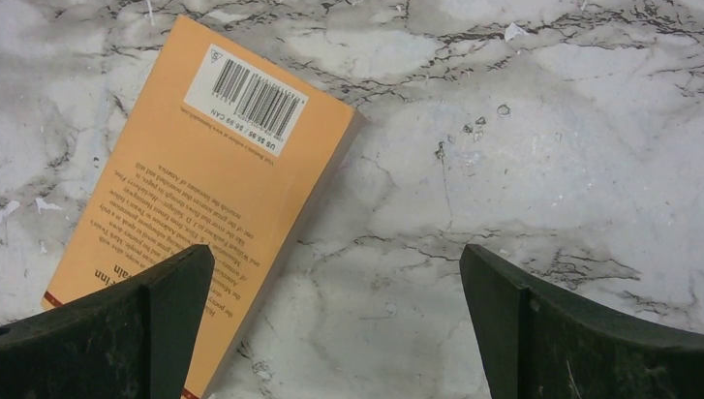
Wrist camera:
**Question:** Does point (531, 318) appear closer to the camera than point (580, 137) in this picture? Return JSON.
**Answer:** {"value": true}

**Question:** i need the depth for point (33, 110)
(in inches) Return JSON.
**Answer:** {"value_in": 9.6}

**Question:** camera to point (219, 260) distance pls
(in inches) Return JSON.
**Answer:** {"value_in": 8.2}

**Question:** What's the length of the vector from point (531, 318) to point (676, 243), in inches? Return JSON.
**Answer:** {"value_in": 5.9}

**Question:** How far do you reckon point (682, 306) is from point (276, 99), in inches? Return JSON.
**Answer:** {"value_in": 8.4}

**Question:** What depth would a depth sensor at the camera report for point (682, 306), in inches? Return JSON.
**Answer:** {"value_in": 7.6}

